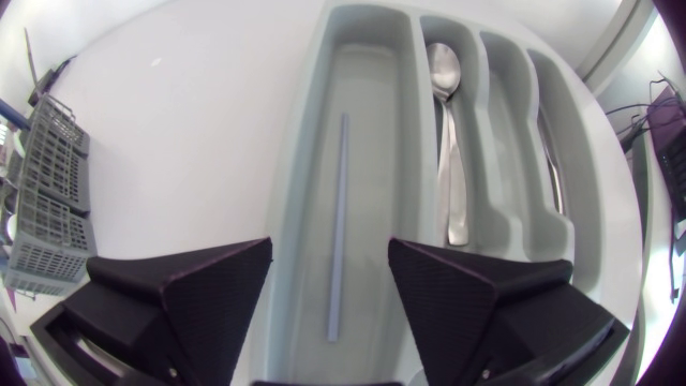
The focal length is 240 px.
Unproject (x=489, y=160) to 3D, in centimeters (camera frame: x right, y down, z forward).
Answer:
(12.2, -1.6, 16.3)

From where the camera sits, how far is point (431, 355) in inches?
2.57

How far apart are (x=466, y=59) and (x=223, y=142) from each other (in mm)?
245

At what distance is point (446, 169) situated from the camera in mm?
179

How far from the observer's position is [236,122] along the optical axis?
8.35 inches

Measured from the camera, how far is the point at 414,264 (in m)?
0.087

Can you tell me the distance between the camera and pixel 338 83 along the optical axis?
0.219 m

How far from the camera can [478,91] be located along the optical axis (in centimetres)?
17.7

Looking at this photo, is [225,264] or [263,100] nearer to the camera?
[225,264]

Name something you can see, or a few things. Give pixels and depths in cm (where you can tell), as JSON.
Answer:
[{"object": "spoon", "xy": [444, 69], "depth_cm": 20.1}, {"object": "blue straw", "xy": [338, 224], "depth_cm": 17.1}, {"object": "grey drawer organizer", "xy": [311, 161]}]

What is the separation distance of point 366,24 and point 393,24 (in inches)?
1.12

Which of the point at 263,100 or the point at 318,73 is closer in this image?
the point at 318,73

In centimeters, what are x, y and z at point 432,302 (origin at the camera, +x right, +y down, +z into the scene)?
(3.4, 4.2, 7.1)

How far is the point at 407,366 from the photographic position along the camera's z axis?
10.2cm

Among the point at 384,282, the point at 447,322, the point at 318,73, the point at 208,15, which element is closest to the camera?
the point at 447,322

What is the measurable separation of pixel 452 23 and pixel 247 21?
0.891 ft

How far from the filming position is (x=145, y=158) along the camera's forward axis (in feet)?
0.671

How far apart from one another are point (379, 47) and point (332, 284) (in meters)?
0.233
